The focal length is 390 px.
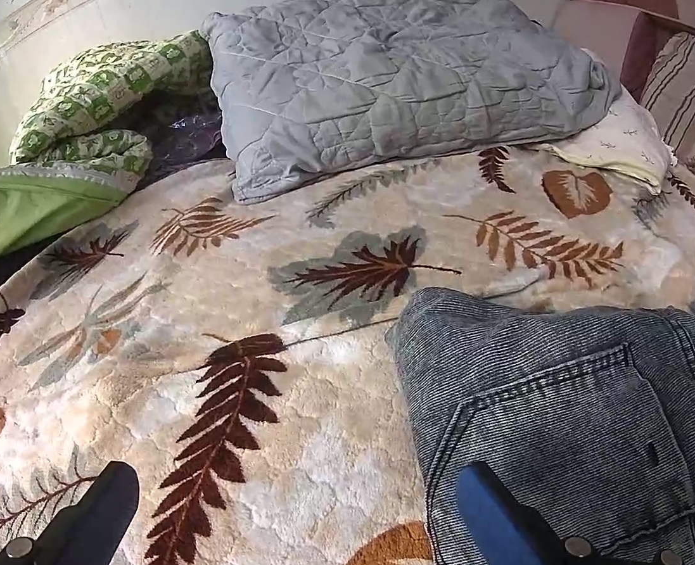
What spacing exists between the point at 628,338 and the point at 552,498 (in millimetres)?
92

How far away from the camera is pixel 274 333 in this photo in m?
0.26

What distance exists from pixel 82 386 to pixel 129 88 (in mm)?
494

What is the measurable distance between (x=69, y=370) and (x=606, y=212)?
59.7cm

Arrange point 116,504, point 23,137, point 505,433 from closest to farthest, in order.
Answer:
point 116,504
point 505,433
point 23,137

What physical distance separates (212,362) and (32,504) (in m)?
0.17

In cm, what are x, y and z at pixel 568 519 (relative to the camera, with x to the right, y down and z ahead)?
(9.3, 8.7, 11.6)

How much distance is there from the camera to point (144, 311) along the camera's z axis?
31.1cm

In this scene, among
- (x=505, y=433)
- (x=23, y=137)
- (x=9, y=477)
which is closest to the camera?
(x=505, y=433)

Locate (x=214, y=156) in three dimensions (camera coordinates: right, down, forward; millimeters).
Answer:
(-222, -228, 628)

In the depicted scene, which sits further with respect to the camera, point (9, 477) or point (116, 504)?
point (9, 477)

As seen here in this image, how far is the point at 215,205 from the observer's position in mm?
478

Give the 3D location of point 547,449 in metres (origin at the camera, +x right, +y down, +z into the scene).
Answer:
(0.088, 0.066, 0.139)

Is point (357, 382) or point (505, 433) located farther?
point (357, 382)

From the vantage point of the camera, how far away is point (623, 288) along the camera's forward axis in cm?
27.3

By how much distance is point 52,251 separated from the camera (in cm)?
41.4

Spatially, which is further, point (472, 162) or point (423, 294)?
point (472, 162)

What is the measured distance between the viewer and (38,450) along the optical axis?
0.19m

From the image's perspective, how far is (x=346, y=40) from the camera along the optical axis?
506 mm

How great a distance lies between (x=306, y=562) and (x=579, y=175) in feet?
1.89

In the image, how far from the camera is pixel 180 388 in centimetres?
23.3

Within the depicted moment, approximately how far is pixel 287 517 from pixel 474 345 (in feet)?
0.41

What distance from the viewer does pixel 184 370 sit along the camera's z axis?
0.805ft
